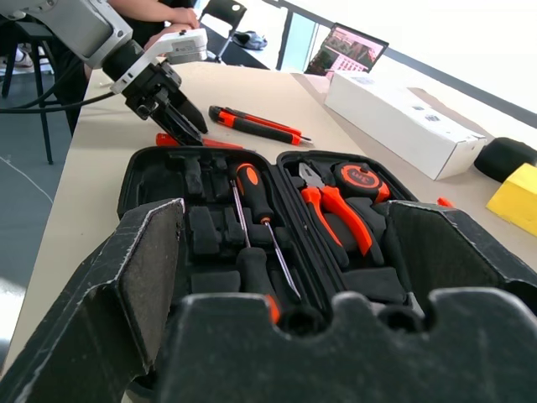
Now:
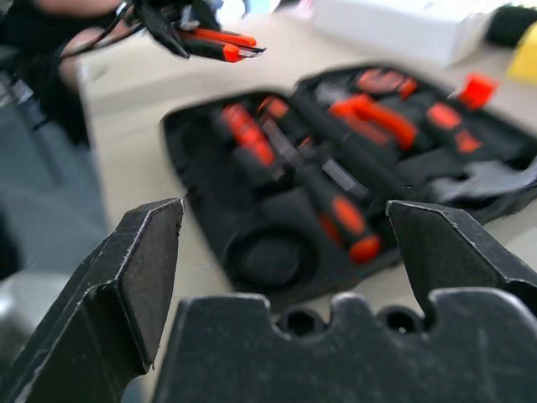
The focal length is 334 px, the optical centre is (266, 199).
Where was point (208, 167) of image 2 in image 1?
hidden
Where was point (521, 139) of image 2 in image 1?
hidden
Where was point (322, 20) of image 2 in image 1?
[333, 99]
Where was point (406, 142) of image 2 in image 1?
[361, 250]
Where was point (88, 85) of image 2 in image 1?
[89, 93]
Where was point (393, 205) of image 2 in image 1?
on the gripper
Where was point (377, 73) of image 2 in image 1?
[359, 169]
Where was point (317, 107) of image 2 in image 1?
[289, 186]
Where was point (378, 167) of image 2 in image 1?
[321, 271]
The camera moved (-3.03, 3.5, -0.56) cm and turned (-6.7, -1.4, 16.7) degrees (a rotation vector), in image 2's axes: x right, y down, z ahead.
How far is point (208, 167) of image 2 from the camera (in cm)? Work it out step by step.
In image 1: hidden, so can't triangulate
Estimated depth ≈ 28.8 cm
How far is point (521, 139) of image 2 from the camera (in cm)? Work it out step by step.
In image 1: hidden, so can't triangulate
Estimated depth ≈ 28.2 cm
